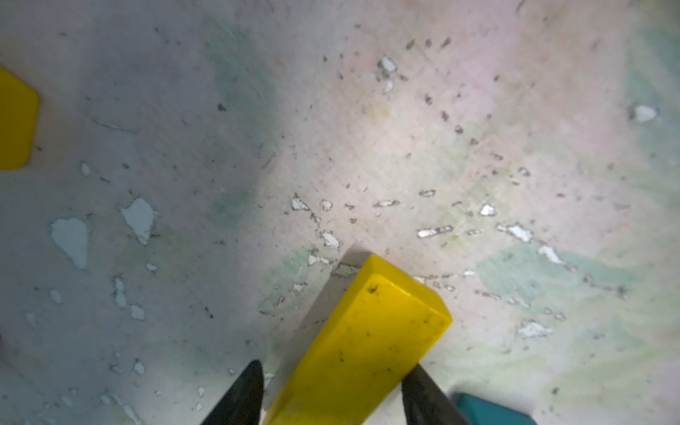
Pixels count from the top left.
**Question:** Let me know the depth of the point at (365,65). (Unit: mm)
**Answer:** 68mm.

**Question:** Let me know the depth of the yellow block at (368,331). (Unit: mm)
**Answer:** 75mm.

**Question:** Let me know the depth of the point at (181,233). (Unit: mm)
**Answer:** 89mm.

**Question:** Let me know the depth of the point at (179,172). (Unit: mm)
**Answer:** 83mm.

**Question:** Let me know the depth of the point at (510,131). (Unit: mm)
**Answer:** 68mm.

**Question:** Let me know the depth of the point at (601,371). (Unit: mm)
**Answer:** 85mm.

